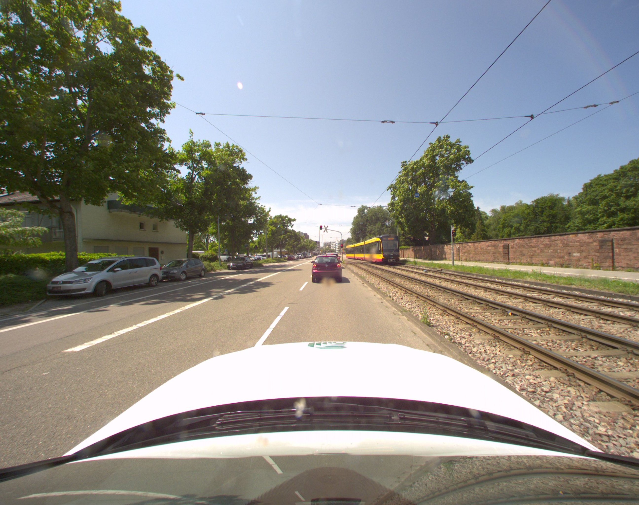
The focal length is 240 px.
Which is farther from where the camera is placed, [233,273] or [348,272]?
[233,273]

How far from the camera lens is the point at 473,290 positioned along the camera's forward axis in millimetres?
9306

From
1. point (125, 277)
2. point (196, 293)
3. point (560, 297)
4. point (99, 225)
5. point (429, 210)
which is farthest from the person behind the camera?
point (429, 210)

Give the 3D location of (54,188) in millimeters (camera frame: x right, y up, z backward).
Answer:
(-13352, 3083, -11830)

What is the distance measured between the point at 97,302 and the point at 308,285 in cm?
821

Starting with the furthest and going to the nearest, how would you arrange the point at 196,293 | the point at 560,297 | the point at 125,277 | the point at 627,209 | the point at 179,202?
the point at 627,209 > the point at 179,202 > the point at 125,277 > the point at 196,293 > the point at 560,297

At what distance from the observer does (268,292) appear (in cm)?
953

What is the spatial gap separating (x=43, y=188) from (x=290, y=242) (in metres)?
63.5

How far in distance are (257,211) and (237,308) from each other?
97.4 ft

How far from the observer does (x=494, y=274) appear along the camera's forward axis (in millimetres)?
12452

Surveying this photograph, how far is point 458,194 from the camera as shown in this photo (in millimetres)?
27940

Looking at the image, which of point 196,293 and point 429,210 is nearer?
point 196,293

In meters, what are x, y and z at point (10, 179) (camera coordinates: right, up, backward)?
(-13.44, 3.04, -10.26)

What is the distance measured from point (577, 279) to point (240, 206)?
82.2 ft

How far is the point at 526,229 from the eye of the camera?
235 feet

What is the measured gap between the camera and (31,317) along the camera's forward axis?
695 cm

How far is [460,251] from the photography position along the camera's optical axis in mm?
26369

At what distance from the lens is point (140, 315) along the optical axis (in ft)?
20.1

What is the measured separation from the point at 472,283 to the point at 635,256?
836 cm

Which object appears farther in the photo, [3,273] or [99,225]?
[99,225]

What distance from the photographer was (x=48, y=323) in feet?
19.3

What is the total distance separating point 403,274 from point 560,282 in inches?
328

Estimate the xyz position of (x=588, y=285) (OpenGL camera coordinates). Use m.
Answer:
(8.84, -1.14, -7.99)
